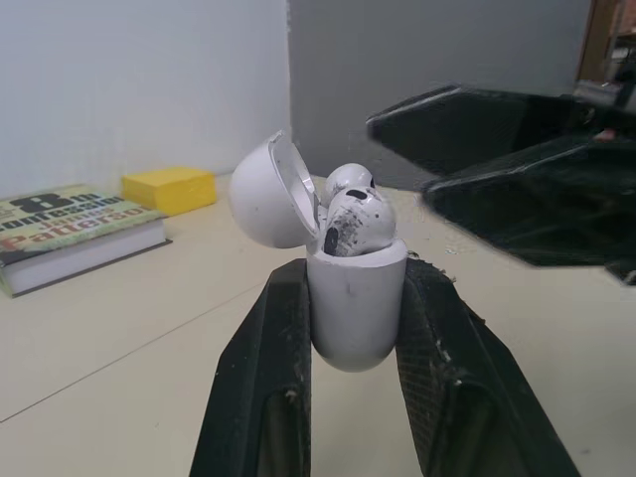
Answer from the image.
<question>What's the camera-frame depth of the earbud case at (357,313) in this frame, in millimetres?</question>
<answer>Around 74 millimetres.</answer>
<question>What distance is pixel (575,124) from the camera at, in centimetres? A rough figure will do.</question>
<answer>Looks like 11 centimetres.</answer>
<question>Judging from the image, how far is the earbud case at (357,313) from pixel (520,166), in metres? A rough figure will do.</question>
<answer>They're about 0.04 metres apart.</answer>
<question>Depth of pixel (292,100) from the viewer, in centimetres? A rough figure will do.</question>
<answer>Estimated at 85 centimetres.</answer>
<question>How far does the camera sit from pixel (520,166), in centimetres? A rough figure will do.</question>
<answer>Estimated at 7 centimetres.</answer>
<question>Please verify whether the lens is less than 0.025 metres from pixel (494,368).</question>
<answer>nope</answer>
